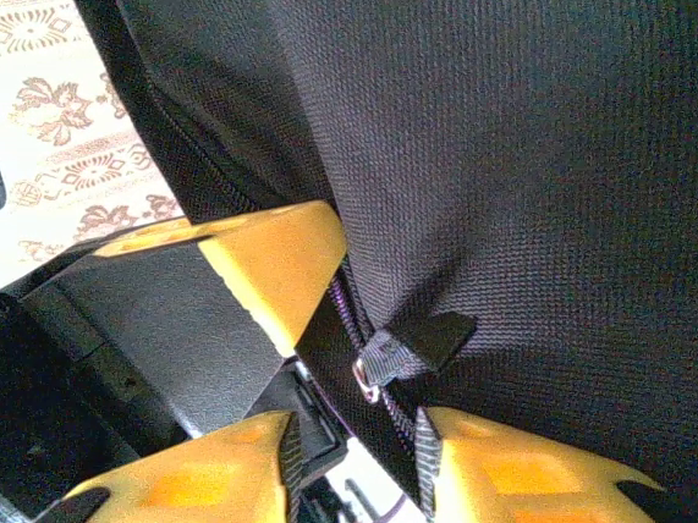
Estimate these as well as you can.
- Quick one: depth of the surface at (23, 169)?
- around 459 mm
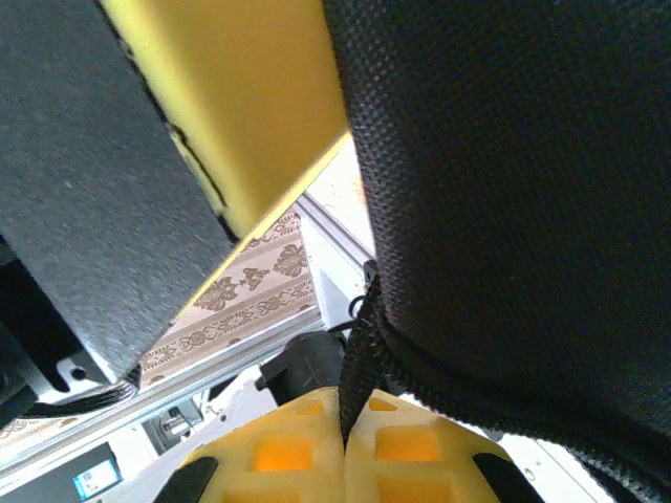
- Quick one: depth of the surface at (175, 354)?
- around 663 mm
